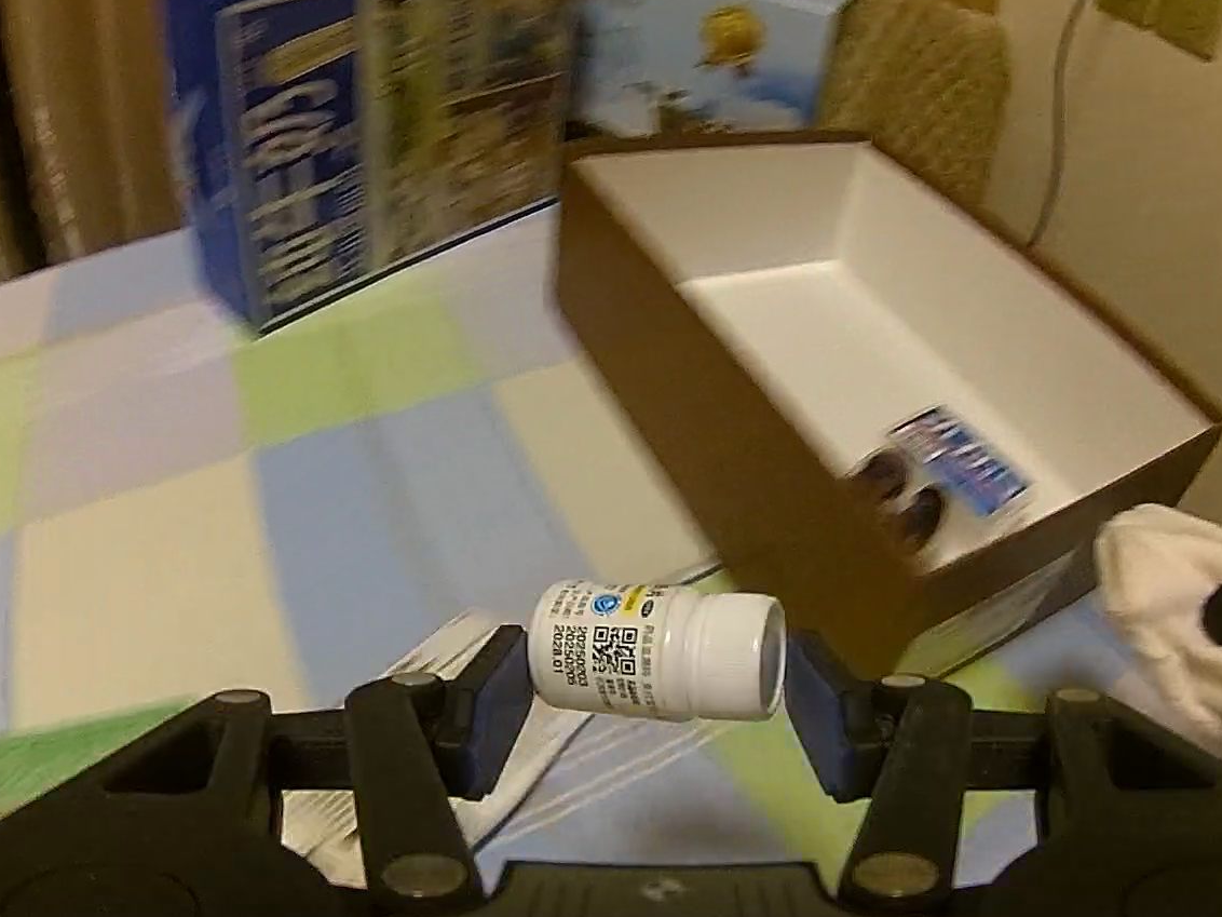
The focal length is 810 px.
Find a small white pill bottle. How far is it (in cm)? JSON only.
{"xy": [654, 652], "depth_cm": 14.2}
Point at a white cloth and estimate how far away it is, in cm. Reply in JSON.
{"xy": [1164, 561], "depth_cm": 21.0}
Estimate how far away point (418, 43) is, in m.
0.44
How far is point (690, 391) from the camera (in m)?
0.38
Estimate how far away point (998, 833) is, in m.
0.30
